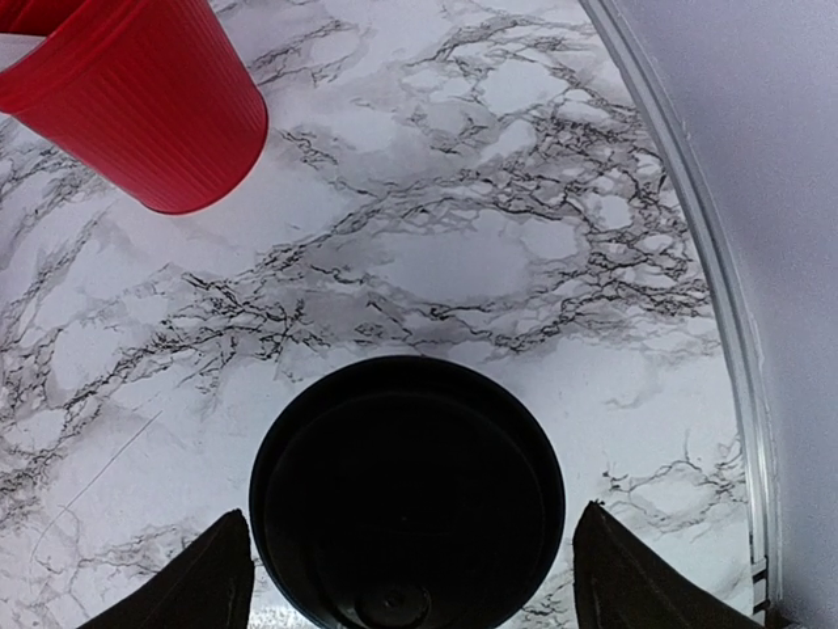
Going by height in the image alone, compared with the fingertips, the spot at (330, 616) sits lower.
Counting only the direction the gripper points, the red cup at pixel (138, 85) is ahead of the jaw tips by 110 mm.
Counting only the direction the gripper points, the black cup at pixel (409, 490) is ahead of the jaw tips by 11 mm.
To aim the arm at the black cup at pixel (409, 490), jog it 1 mm to the left and 5 mm up.
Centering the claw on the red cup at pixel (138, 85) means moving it 110 mm to the left and 106 mm up.
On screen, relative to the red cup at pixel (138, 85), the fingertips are lower.
